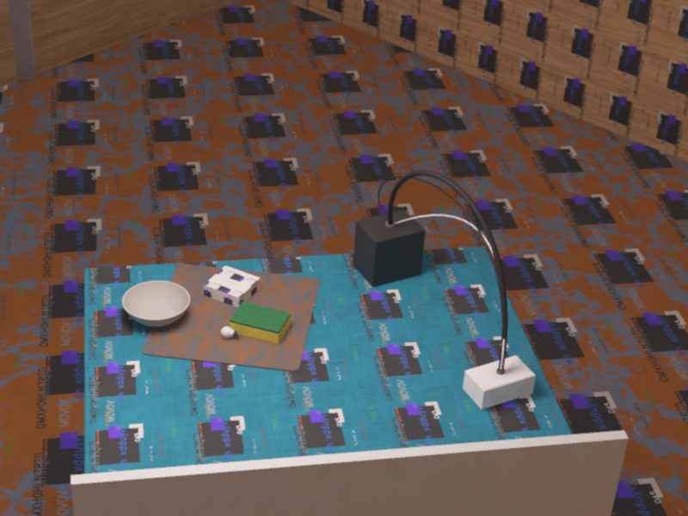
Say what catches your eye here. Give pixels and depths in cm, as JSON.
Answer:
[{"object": "bowl", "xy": [156, 303], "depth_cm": 259.0}]

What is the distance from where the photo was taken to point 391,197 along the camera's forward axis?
8.469 ft

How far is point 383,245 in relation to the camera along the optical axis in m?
2.636

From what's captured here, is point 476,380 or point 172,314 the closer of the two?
point 476,380

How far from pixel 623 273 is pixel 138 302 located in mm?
2334

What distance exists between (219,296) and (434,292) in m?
0.454

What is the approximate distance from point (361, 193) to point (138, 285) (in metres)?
2.297

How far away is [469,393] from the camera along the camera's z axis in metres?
2.403

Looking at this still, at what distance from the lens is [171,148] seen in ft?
16.487

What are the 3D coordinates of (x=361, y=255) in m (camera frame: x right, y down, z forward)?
(0.038, -0.005, 2.700)

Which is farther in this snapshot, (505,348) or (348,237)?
(348,237)

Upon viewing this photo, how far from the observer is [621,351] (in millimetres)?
4068

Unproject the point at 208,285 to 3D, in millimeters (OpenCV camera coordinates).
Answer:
(-279, 58, 2612)

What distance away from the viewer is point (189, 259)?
4386 mm

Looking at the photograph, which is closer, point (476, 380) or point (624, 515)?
point (476, 380)

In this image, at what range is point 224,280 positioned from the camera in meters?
2.630

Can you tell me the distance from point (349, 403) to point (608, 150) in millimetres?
3093

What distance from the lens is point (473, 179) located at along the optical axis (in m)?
4.935
